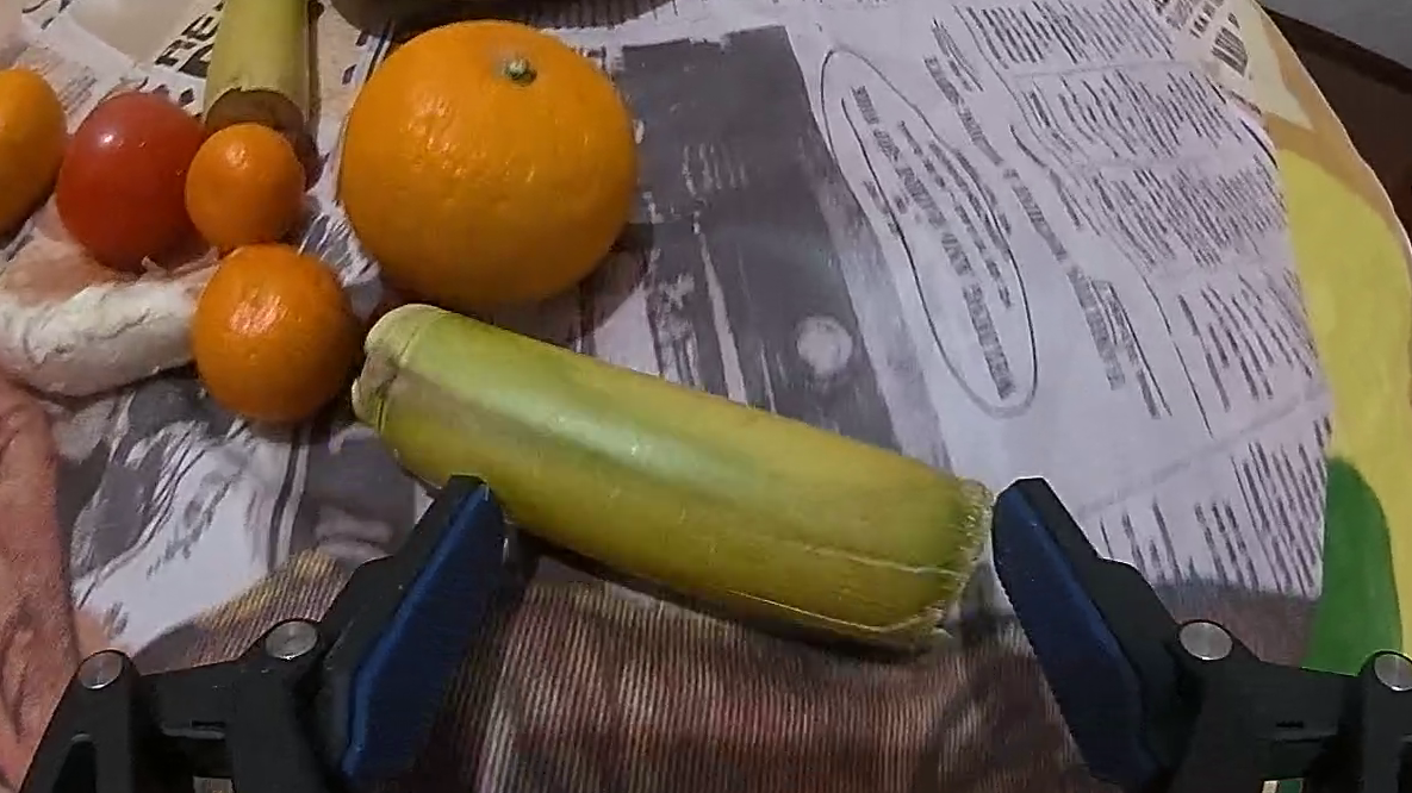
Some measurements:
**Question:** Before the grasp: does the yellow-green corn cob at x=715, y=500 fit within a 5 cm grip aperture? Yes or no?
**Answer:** yes

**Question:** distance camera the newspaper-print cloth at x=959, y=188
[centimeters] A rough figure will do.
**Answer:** approximately 19 cm

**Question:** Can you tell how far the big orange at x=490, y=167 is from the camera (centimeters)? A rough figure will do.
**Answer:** approximately 13 cm

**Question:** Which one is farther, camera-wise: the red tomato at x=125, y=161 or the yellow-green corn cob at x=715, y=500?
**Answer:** the red tomato

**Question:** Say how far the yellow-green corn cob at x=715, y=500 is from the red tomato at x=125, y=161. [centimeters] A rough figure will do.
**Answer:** approximately 17 cm

